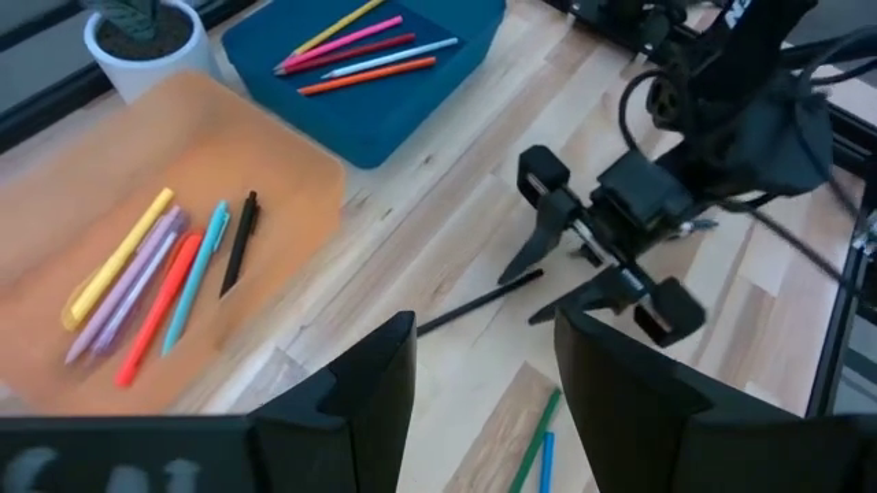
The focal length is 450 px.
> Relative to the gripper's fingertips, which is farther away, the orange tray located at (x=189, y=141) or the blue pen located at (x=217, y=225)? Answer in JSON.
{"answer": "orange tray"}
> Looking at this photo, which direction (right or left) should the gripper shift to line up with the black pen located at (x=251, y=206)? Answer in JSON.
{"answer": "left"}
